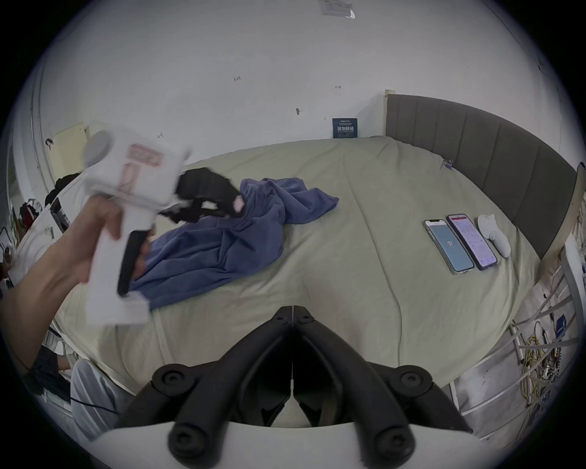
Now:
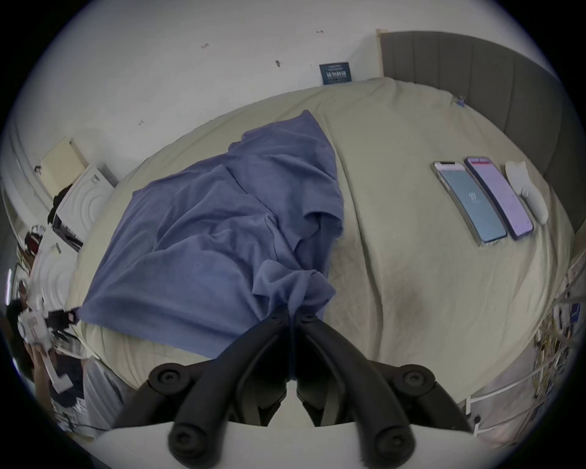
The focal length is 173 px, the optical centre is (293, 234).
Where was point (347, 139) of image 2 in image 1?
[365, 199]
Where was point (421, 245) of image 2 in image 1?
[417, 273]
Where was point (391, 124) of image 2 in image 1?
[395, 188]
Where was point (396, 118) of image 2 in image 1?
[399, 183]
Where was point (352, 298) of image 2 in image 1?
[381, 302]
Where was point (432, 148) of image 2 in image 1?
[424, 209]
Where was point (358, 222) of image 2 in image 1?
[378, 258]
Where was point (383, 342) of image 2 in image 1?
[402, 326]
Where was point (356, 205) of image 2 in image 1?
[377, 247]
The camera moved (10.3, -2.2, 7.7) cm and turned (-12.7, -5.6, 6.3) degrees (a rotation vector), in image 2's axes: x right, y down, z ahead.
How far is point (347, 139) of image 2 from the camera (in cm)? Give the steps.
Match in image 1: (365, 199)
Lens distortion: too large to triangulate
Depth: about 26.4 cm
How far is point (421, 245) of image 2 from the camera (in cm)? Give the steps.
Match in image 1: (417, 273)
Lens distortion: too large to triangulate
Depth: about 14.2 cm
